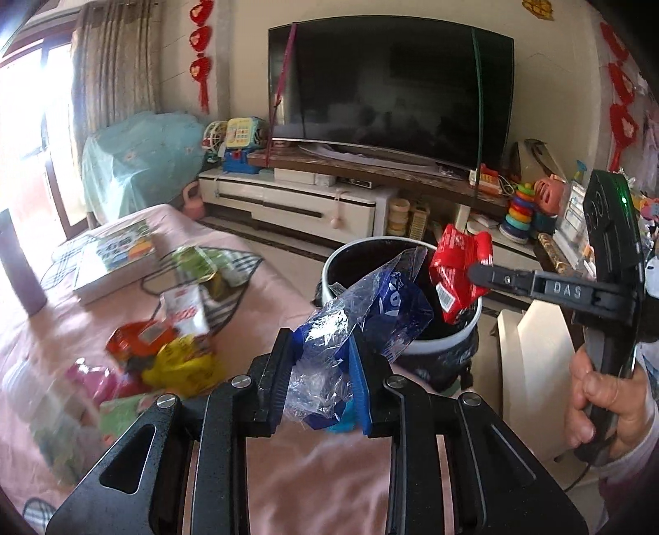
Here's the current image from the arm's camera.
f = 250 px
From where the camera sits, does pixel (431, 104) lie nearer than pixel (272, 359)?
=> No
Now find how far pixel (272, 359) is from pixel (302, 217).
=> My estimate is 119.9 cm.
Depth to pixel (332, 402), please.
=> Pixel (332, 402) sits about 11.2 cm away.
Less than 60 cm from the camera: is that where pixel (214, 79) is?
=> No
